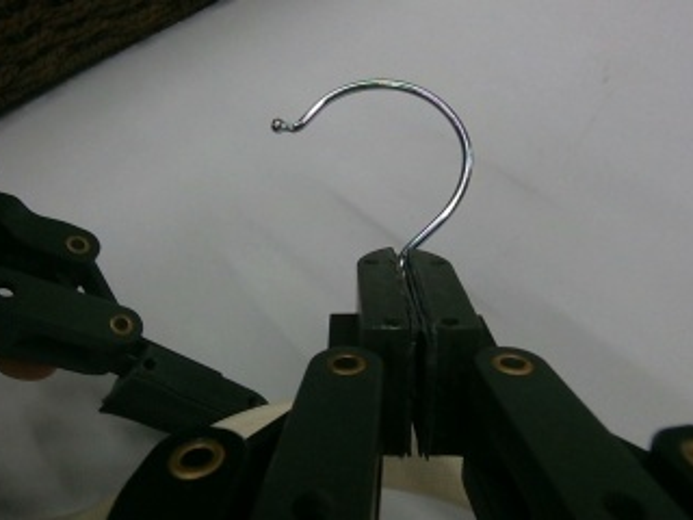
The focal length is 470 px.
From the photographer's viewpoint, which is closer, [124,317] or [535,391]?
[535,391]

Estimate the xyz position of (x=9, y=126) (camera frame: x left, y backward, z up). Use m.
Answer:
(0.154, -0.218, 0.061)

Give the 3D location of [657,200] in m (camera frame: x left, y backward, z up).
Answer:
(-0.114, -0.168, 0.022)

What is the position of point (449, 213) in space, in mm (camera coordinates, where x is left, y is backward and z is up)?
(-37, -168, 17)

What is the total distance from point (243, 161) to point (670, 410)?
0.171 metres

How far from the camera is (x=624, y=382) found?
0.135 meters

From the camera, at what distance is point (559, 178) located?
0.177 metres

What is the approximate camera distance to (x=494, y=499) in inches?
2.49

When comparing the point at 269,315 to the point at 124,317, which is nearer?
the point at 124,317

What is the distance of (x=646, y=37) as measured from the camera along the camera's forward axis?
21.8 centimetres

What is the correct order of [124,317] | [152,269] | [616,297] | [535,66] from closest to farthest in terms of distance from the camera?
[124,317]
[616,297]
[152,269]
[535,66]

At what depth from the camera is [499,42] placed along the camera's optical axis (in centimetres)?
22.5

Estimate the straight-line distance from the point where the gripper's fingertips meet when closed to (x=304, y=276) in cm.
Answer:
5.8

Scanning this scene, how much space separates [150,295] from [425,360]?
0.120 meters

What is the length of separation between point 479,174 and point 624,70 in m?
0.093

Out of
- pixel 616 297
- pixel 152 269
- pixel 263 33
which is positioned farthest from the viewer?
pixel 263 33

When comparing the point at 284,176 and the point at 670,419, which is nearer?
the point at 670,419

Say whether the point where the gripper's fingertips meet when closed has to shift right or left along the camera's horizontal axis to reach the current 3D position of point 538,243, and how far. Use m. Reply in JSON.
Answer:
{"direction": "right", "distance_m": 0.055}

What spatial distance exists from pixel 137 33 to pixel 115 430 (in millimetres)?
193

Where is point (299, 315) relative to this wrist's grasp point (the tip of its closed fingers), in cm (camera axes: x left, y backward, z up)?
(2.7, -4.4, -1.2)

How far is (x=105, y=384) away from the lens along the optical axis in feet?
0.486

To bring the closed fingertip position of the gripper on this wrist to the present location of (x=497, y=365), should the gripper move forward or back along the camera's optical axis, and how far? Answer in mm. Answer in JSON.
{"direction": "back", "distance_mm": 45}

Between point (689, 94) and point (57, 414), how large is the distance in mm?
267

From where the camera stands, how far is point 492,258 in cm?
16.1

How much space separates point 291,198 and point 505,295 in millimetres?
87

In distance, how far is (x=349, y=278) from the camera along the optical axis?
0.162 metres

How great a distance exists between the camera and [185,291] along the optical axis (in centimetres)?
16.4
